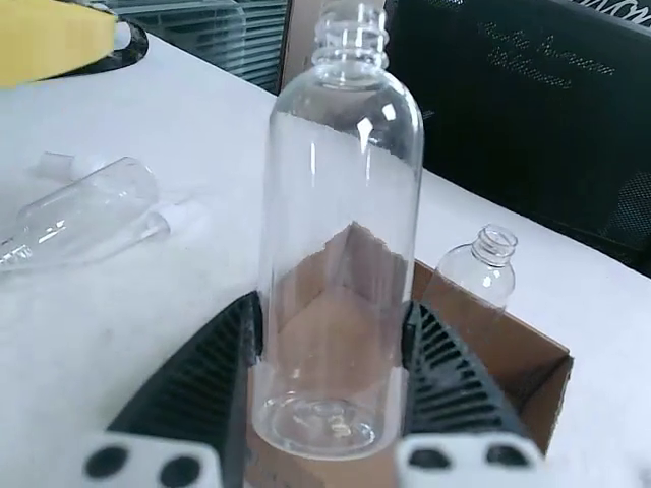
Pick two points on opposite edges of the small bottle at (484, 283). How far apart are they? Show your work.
True size ≈ 3.9 cm
Opposite edges: (442, 258), (508, 297)
Size in pixels = √((508 − 442)² + (297 − 258)²) = 77 px
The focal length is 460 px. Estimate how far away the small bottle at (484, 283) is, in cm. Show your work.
Distance = focal length × true size / size in pixels = 460 × 3.9 / 77 = 23.3 cm
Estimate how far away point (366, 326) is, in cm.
12.8
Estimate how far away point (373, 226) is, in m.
0.123
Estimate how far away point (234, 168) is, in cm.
44.3
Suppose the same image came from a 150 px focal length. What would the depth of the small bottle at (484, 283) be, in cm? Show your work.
Distance = focal length × true size / size in pixels = 150 × 3.9 / 77 = 7.6 cm
